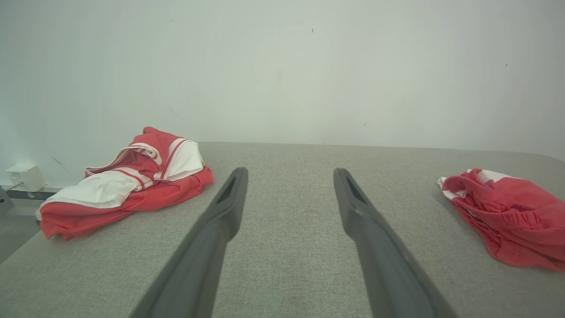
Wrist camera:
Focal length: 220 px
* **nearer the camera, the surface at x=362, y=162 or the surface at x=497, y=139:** The surface at x=362, y=162
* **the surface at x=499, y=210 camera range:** 23.0 centimetres
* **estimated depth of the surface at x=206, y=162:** 40.6 centimetres
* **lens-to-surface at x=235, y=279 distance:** 21.0 centimetres
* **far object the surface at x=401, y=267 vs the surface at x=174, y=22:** The surface at x=174, y=22
